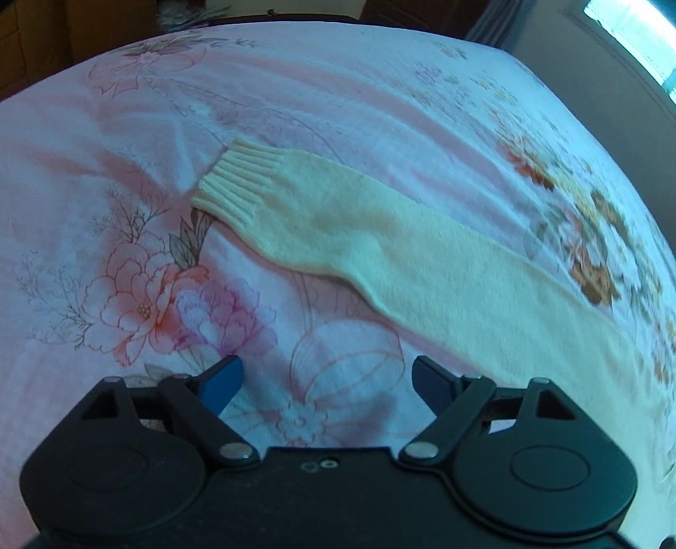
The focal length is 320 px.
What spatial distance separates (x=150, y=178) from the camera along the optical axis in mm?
174

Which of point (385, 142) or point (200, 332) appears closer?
point (200, 332)

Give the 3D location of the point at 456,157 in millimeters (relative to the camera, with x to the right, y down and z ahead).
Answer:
(123, -126, 272)

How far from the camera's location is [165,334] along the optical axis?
14.2 cm

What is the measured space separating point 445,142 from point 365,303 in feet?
0.676

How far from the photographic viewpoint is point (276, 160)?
0.207m

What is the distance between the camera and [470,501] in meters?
0.043

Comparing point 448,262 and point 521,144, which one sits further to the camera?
point 521,144

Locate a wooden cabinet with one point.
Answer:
[38,47]

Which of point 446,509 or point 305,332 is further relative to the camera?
point 305,332

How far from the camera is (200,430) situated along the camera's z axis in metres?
0.066

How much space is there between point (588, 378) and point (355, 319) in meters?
0.228

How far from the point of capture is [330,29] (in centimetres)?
35.3

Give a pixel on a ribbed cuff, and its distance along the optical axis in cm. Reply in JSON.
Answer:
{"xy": [240, 185], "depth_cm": 18.9}

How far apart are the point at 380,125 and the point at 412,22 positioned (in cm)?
200.2

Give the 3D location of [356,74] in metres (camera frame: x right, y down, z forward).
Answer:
(0.030, -0.239, 0.296)

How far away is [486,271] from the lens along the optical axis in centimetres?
21.6

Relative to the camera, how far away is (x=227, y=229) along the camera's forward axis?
0.576 feet

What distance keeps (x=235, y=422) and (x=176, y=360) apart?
0.041m
